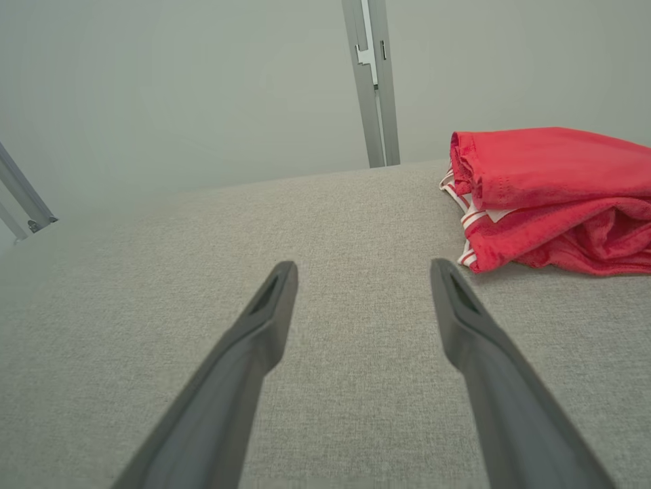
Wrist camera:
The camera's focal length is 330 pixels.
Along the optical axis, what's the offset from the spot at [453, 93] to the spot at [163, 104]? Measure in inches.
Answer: 4.8
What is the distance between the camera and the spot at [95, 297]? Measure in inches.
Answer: 13.7
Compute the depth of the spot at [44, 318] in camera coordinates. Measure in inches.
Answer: 13.5
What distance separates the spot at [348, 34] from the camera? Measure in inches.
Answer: 25.4
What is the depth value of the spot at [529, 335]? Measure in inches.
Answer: 8.1
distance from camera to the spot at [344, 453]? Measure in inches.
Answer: 7.3
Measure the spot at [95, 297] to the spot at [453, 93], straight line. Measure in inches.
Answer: 27.2
